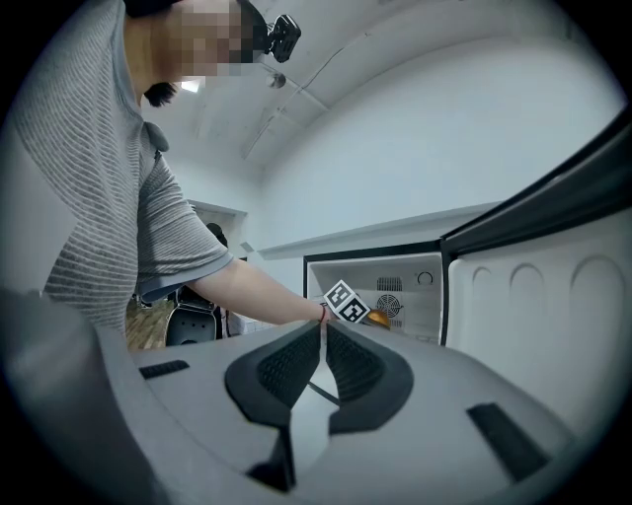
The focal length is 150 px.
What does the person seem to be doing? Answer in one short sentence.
The person seems to be putting an orange item into a small white compartment or taking it out.
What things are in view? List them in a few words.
Person, head-mounted camera, gripper jaws, black-and-white marker, orange object, open white compartment with door, white walls.
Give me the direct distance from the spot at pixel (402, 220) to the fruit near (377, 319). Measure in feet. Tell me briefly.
Around 2.4 ft, point to point.
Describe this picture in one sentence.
A fisheye view past a gripper's dark jaws shows a person in a grey striped top, with a camera on their head, reaching toward an open white compartment beside a square black-and-white marker and a round orange object.
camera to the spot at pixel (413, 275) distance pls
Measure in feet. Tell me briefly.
Estimated at 1.4 ft.
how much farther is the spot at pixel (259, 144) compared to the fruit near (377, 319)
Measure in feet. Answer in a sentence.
The spot at pixel (259, 144) is 5.6 ft farther back.
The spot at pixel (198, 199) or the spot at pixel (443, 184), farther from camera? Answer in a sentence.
The farther one is the spot at pixel (198, 199).
